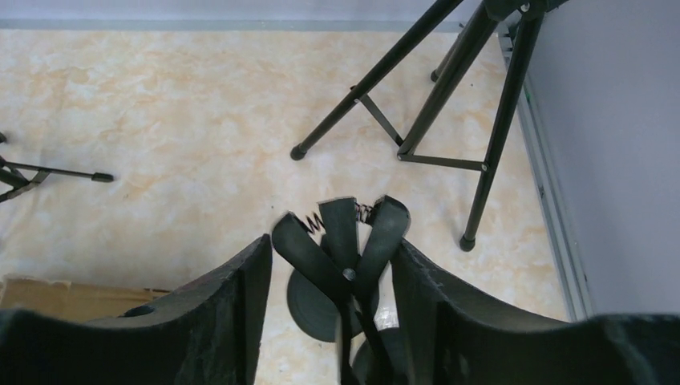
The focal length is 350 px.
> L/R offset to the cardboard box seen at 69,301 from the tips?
Roughly 0.179 m to the left for the cardboard box seen at 69,301.
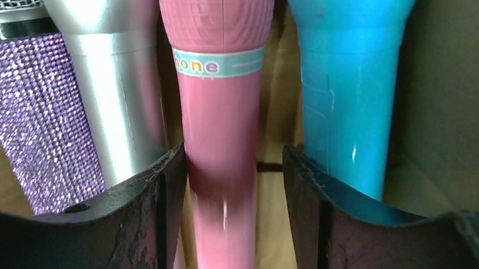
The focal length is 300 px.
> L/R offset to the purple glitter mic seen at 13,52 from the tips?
Roughly 0.087 m to the left for the purple glitter mic seen at 13,52.
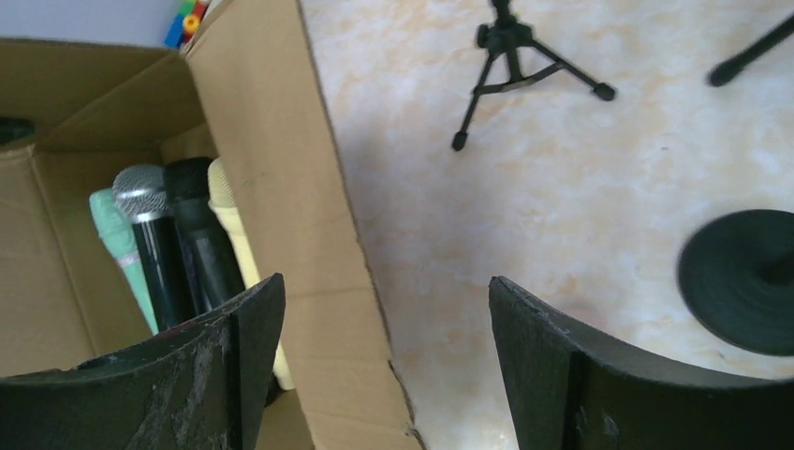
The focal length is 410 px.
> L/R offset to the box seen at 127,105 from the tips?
Roughly 0.192 m to the left for the box seen at 127,105.
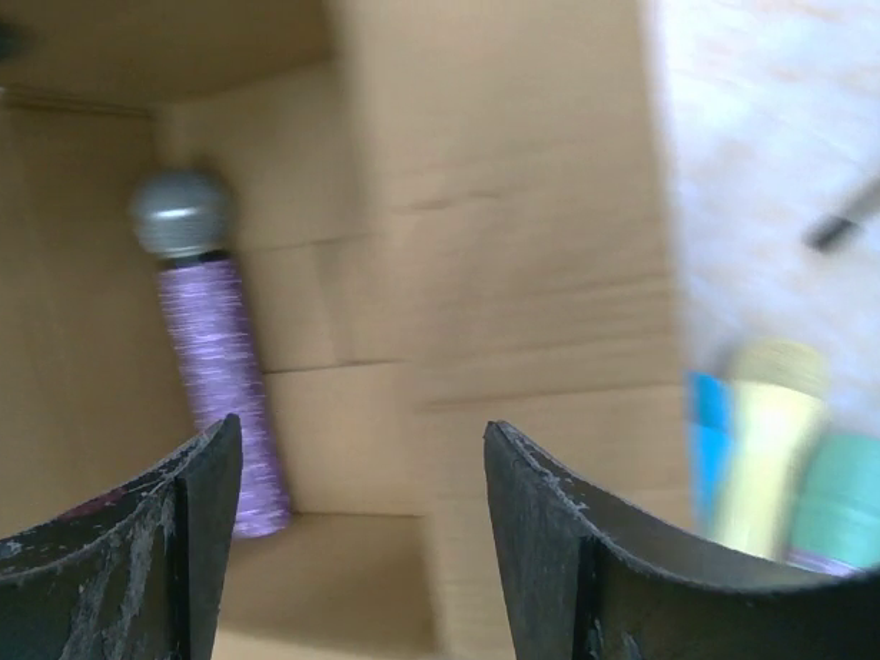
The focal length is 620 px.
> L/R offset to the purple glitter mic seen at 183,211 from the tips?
Roughly 0.111 m to the left for the purple glitter mic seen at 183,211.
